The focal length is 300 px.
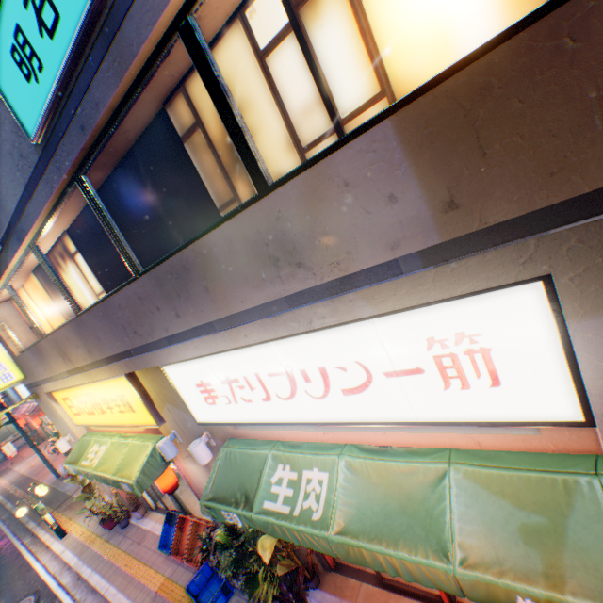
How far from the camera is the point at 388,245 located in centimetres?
240

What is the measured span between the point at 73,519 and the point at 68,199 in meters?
14.4

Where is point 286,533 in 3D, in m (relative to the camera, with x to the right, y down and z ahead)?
(-0.19, 2.97, 3.86)

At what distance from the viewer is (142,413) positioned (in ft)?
22.1

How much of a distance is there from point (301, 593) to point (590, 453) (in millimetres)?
6185

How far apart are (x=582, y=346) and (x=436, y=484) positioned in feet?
6.47

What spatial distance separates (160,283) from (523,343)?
4073 millimetres

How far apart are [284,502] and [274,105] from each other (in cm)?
478

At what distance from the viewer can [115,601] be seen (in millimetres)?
7844

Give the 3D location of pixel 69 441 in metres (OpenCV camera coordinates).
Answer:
(-8.45, 5.09, 10.97)

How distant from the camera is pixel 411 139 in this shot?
2.03 m

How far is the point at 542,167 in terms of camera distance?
177 centimetres

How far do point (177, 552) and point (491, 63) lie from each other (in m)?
11.5

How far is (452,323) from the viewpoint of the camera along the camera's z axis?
2.54m

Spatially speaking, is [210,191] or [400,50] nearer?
[400,50]

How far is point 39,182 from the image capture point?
14.7 ft

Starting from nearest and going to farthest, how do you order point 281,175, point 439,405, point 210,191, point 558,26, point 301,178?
point 558,26
point 301,178
point 439,405
point 281,175
point 210,191

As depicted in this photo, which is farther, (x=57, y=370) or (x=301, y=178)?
(x=57, y=370)

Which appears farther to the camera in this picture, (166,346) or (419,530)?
(166,346)

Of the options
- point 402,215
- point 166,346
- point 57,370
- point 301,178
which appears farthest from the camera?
point 57,370

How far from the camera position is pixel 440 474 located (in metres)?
3.13

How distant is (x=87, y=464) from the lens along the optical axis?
8.48 metres

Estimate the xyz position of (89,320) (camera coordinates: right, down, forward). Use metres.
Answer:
(-3.99, 0.36, 5.69)
